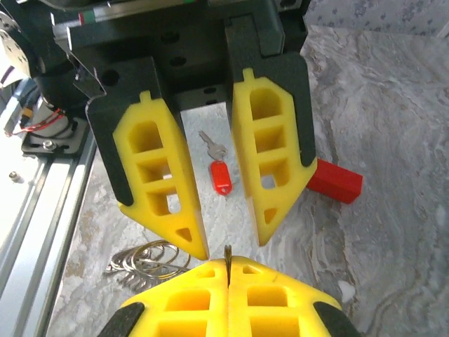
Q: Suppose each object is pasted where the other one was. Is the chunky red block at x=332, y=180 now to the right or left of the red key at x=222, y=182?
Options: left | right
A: left
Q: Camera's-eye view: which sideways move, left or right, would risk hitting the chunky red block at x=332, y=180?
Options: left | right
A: right
